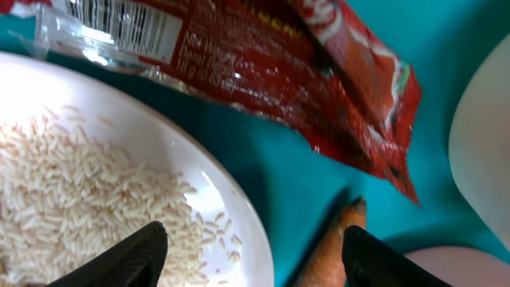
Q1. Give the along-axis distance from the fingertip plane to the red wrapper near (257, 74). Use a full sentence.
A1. The along-axis distance from the fingertips to the red wrapper near (257, 74) works out to 1.2 centimetres.

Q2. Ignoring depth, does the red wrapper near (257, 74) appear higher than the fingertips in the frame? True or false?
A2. True.

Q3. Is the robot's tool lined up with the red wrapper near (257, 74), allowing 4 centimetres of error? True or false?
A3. False

